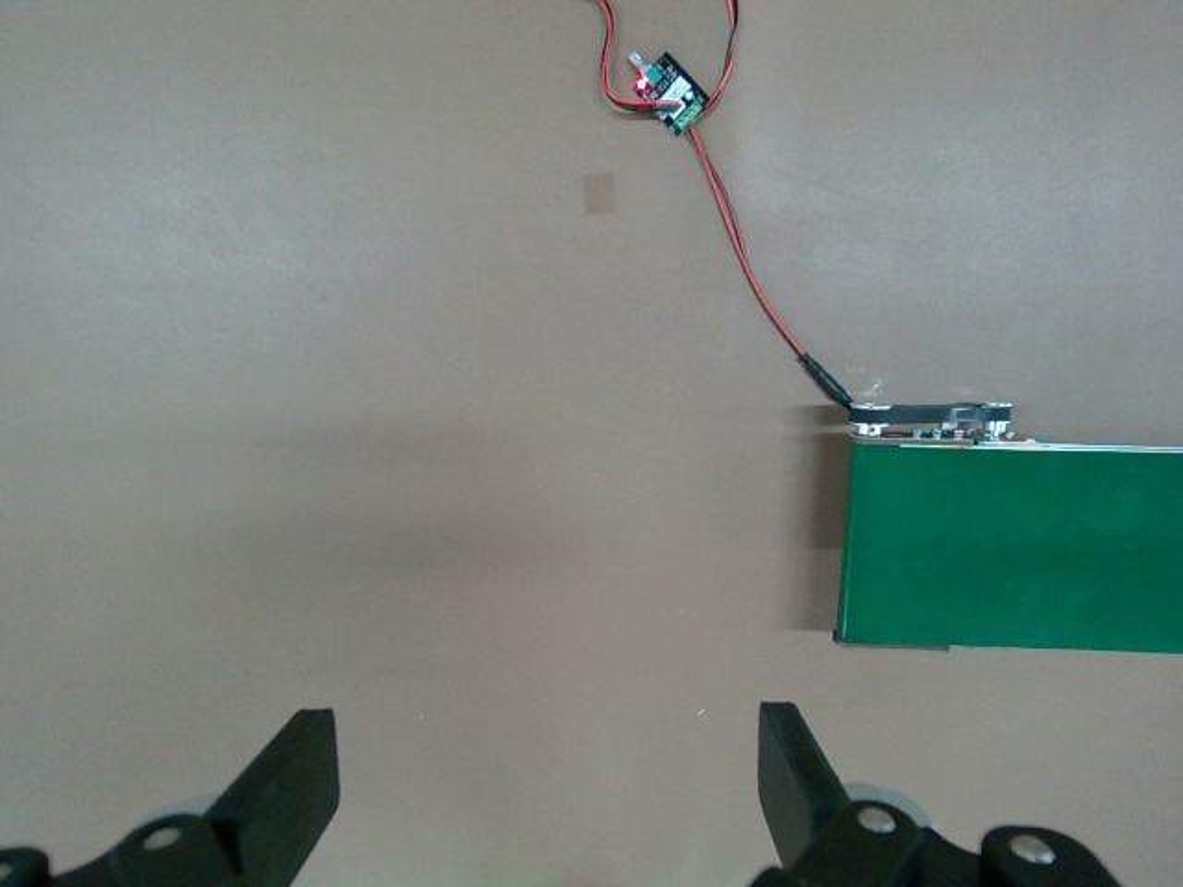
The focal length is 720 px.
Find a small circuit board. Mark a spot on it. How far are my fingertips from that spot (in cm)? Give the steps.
Where the fingertips would meet: at (552, 722), depth ≈ 16.4 cm
Small circuit board: at (662, 82), depth ≈ 51.7 cm
Forward = object depth - fingertip depth = 51.7 - 16.4 = 35.3 cm
Right of the fingertips ≈ 5.8 cm
Down from the fingertips ≈ -33.1 cm
Distance = √(forward² + right² + down²) = √(35.3² + 5.8² + (-33.1)²) = 48.7 cm
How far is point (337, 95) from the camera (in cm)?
54.2
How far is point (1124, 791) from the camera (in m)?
0.60
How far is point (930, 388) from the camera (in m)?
0.55
